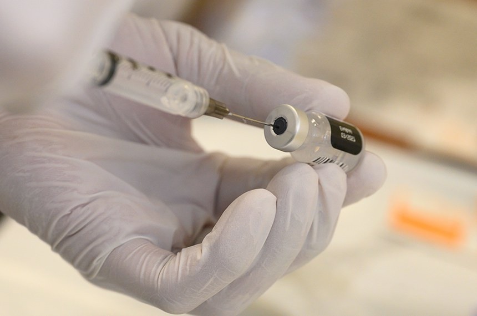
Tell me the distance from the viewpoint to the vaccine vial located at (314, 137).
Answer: around 0.199m
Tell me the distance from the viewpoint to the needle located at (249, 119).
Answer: around 0.207m
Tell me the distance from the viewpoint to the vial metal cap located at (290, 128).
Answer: around 0.193m
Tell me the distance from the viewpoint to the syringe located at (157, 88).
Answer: around 0.202m
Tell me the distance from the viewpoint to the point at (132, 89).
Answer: around 0.200m
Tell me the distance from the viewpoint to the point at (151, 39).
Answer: around 0.238m
